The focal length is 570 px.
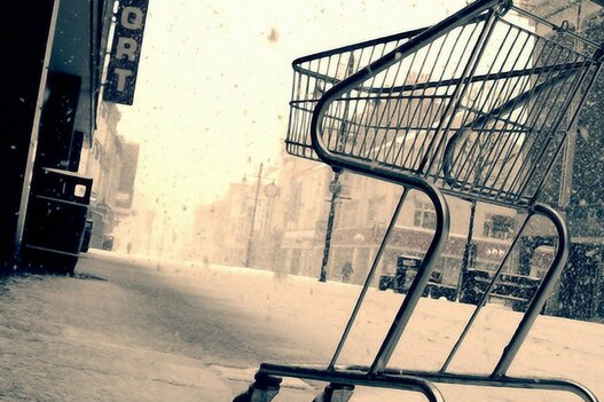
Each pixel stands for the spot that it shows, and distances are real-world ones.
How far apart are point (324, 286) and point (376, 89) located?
12.6m

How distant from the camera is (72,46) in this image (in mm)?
9179

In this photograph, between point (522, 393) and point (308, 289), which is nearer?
point (522, 393)

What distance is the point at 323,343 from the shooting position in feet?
14.1

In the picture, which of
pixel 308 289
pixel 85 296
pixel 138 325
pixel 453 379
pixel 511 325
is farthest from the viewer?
pixel 308 289

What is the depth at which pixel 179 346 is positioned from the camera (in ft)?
10.6

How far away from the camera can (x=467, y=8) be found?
1603mm

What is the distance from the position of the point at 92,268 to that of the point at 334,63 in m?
7.42

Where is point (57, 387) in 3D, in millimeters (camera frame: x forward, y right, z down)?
(1910, -814, 623)

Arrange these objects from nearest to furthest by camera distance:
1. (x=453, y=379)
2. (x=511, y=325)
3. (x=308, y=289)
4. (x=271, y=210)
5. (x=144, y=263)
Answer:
(x=453, y=379) < (x=511, y=325) < (x=308, y=289) < (x=144, y=263) < (x=271, y=210)

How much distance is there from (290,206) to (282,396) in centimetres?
5601

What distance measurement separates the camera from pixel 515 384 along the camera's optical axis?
1.87m

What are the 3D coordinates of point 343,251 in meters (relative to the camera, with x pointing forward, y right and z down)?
(44.96, 3.27, 3.99)

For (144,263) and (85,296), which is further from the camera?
(144,263)

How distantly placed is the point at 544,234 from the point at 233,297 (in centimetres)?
1761

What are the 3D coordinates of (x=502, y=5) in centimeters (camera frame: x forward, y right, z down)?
(162, 57, -56)

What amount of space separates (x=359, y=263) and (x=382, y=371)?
131 ft

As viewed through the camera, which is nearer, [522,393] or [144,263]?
[522,393]

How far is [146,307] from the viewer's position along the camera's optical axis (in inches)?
195

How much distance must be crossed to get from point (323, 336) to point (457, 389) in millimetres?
1739

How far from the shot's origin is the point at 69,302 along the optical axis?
4.19m

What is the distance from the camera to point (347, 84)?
1672 millimetres

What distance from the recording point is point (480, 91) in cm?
186
